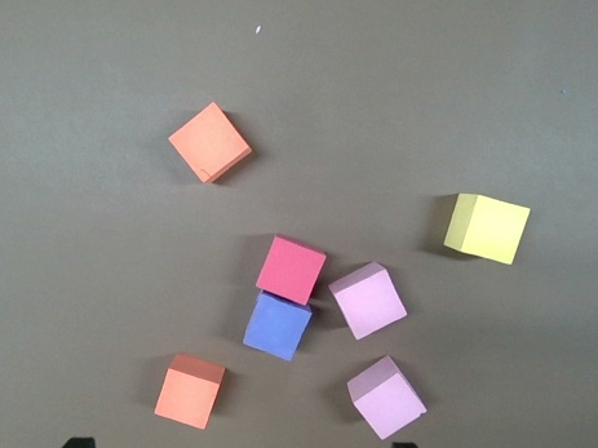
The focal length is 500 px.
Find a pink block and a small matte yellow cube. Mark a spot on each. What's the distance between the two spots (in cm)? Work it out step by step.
Pink block: at (384, 397), depth ≈ 57.7 cm
Small matte yellow cube: at (487, 225), depth ≈ 53.9 cm
Offset across the image ≈ 22.0 cm
Depth offset = 57.7 - 53.9 = 3.8 cm
Distance = √(offset across the image² + depth offset²) = √(22.0² + 3.8²) = 22.3 cm
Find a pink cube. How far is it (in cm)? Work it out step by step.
Position in the image: (292, 266)
Edge pixels: (281, 295), (301, 244)
Span in pixels = √((301 - 281)² + (295 - 244)²) = 55 px
Actual span ≈ 6.1 cm
Distance = focal length · actual span / span in pixels = 500 · 6.1 / 55 = 55.5 cm
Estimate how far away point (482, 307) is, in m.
0.619
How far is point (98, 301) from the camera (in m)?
0.619
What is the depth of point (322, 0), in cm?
55.5
